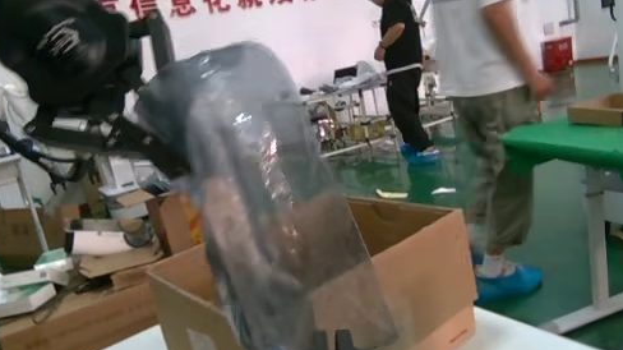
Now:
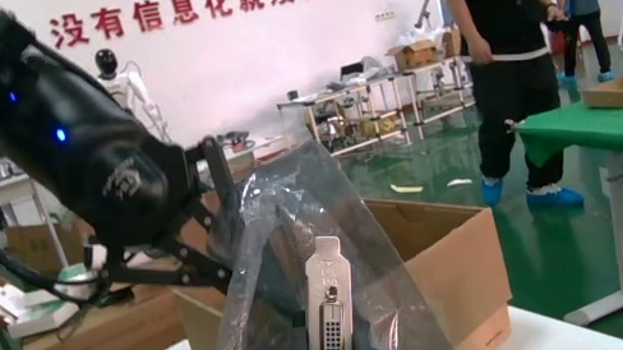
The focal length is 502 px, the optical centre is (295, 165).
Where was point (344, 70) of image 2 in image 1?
[337, 74]
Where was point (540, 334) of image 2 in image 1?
[503, 334]
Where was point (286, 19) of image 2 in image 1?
[284, 19]
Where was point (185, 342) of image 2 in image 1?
[157, 328]
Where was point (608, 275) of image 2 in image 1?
[581, 289]
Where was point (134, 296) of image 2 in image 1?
[113, 285]
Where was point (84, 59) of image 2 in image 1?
hidden
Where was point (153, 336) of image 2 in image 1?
[129, 325]
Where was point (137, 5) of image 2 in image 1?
out of view
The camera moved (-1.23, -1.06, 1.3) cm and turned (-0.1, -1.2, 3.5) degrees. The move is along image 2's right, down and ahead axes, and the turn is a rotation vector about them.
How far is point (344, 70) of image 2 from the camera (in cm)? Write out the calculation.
In image 1: (337, 74)
Lens distortion: small
Corrected for the turn = (337, 74) rotated by (0.1, 1.2, -3.5) degrees = (342, 70)
Disparity in x = 342 - 344 = -2 px, too small to triangulate
Depth ~ 501.0 cm
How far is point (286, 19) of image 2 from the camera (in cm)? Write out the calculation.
In image 1: (284, 19)
Lens distortion: small
Corrected for the turn = (284, 19) rotated by (0.1, 1.2, -3.5) degrees = (286, 19)
Disparity in x = 286 - 286 = 0 px, too small to triangulate
Depth ~ 588.0 cm
